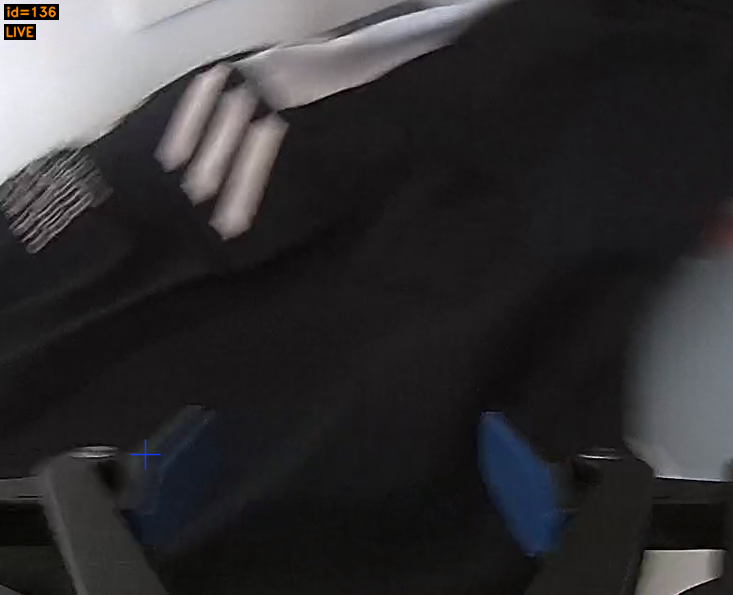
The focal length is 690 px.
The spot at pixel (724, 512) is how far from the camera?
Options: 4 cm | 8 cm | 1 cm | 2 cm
8 cm
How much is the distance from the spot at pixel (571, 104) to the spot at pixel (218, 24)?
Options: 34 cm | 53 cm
34 cm
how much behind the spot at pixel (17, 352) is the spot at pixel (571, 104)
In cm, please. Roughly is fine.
5 cm
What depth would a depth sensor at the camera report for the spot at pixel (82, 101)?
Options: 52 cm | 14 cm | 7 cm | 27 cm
52 cm
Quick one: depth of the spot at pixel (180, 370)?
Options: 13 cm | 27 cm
27 cm
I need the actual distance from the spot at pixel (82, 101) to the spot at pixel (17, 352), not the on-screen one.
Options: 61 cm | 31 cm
31 cm
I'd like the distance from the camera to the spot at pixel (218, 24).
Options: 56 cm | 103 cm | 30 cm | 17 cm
56 cm
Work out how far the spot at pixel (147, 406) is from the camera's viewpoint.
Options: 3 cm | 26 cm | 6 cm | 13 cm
26 cm
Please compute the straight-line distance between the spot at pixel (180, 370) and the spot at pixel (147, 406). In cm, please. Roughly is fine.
2 cm
